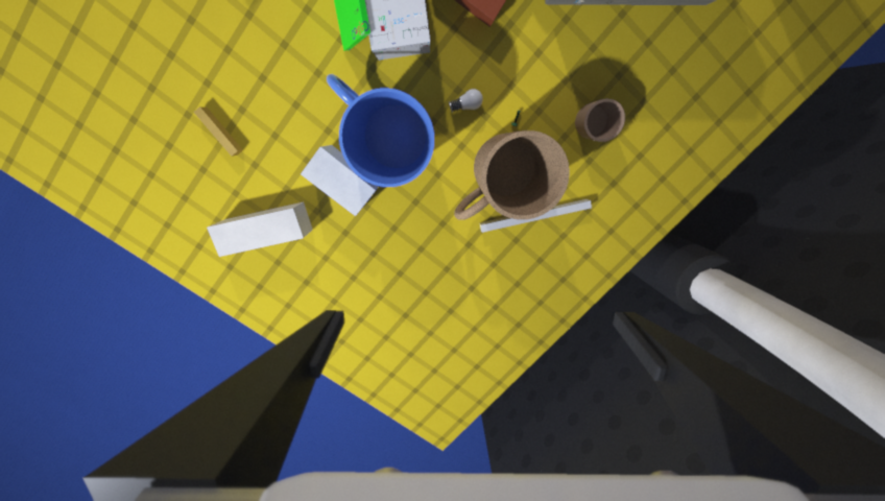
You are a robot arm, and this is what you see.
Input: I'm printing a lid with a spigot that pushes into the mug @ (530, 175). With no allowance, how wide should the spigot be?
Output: 8.0 centimetres
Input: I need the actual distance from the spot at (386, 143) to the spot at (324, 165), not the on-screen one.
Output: 8.3 centimetres
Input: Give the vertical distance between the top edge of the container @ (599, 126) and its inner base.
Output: 3.4 centimetres
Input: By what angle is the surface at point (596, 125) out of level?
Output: 1 deg
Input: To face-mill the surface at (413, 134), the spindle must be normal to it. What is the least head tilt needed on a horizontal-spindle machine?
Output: 90 deg
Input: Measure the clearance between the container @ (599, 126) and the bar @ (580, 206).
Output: 7.6 centimetres
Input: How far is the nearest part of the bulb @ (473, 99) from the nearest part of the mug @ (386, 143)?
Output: 3.3 centimetres
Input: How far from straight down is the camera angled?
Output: 18 deg
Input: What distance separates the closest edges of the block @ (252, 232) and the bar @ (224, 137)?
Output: 7.3 centimetres
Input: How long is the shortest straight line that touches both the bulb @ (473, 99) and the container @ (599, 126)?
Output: 11.9 centimetres
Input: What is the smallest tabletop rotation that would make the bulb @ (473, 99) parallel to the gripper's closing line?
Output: 18 deg
